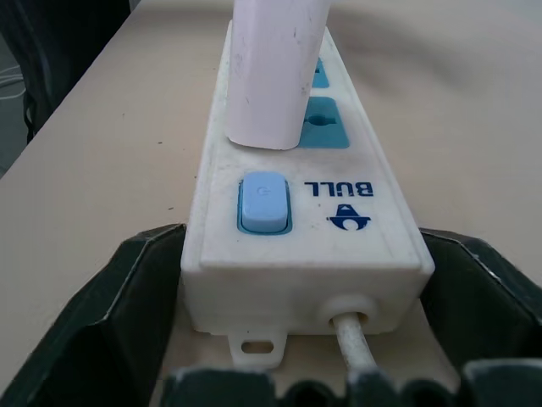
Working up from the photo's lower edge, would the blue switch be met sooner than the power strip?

no

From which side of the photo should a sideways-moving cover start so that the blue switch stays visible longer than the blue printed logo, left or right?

right

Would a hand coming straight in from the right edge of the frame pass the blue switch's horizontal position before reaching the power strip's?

no

